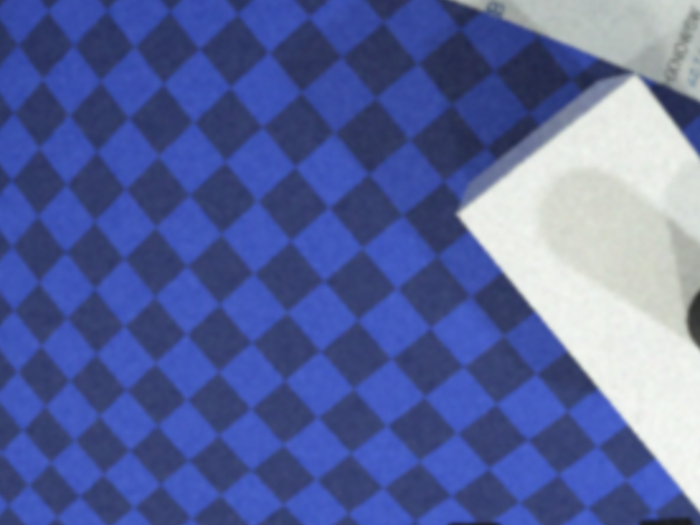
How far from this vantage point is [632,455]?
1.138ft

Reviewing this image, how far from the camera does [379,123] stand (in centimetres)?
33.9

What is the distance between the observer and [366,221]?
348 millimetres

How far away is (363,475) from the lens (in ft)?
1.220

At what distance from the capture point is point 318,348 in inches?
14.30

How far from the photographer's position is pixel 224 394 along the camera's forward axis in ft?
1.234

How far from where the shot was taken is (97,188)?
368 mm

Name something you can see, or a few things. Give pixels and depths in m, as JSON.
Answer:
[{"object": "box", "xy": [635, 277], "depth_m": 0.239}]

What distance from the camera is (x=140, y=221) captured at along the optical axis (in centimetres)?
36.7
